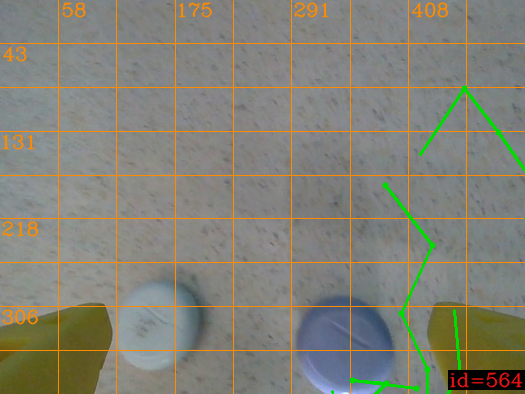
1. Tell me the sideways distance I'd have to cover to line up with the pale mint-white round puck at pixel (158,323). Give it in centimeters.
left: 6.2 centimeters
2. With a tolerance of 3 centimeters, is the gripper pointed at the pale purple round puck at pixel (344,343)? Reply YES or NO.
NO
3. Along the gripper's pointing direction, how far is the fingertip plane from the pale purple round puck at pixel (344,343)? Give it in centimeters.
4.4 centimeters
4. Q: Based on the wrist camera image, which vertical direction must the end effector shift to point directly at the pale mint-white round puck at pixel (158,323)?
down
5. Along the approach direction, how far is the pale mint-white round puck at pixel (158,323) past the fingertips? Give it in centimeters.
6.5 centimeters
